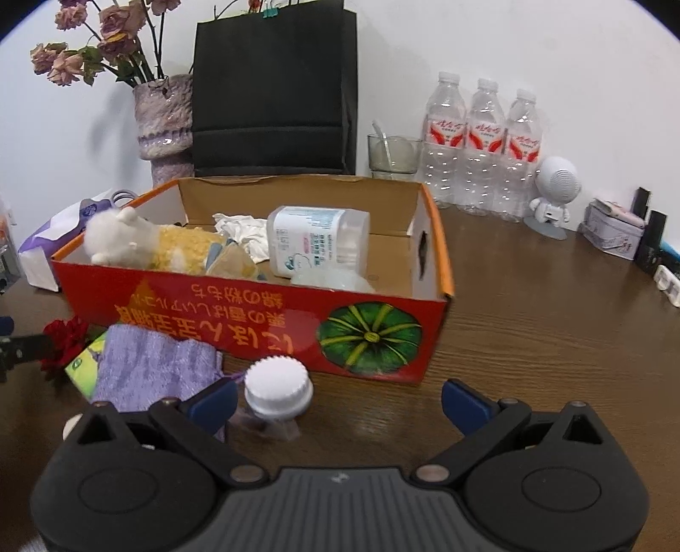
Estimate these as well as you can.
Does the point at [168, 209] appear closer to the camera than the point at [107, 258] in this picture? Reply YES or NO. NO
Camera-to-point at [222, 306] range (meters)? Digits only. 0.182
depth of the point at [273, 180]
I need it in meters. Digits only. 0.357
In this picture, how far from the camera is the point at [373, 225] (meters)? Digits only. 0.373
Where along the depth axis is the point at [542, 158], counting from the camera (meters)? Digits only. 0.407
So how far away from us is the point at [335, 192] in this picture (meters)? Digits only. 0.355
